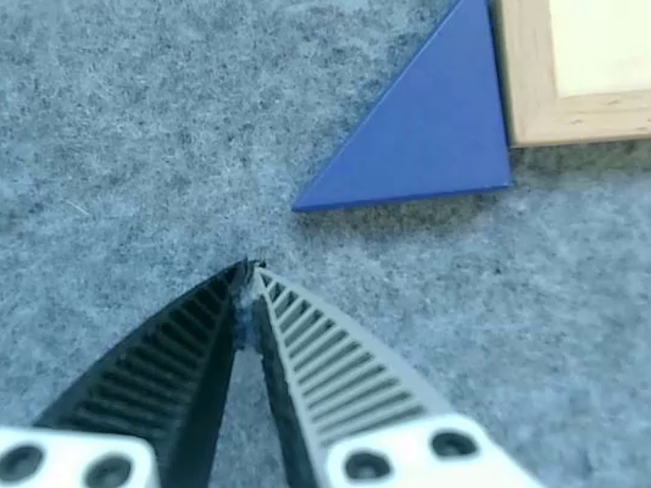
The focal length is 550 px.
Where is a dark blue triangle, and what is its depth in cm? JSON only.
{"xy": [432, 139], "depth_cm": 11.9}
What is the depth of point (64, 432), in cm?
7.7
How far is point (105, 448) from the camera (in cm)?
7.3
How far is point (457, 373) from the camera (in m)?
0.124
